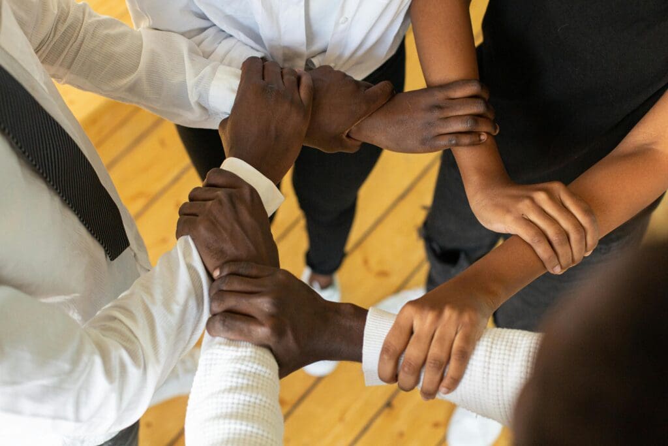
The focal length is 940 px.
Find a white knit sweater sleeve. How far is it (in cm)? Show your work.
Pixel: (481, 372)
Opposite edges: (364, 344), (528, 378)
Size in the image = √((528 − 364)² + (378 − 344)²) = 167 px
Physical size ≈ 22.5 cm
Depth = focal length × physical size / size in the image = 940 × 22.5 / 167 = 126.6 cm
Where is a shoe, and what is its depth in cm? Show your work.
Pixel: (332, 298)
Opposite edges: (310, 270), (320, 377)
Size in the image = √((320 − 310)² + (377 − 270)²) = 107 px
Physical size ≈ 24.8 cm
Depth = focal length × physical size / size in the image = 940 × 24.8 / 107 = 217.9 cm
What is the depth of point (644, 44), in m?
1.410
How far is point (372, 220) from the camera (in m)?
2.339
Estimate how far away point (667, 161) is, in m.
1.408
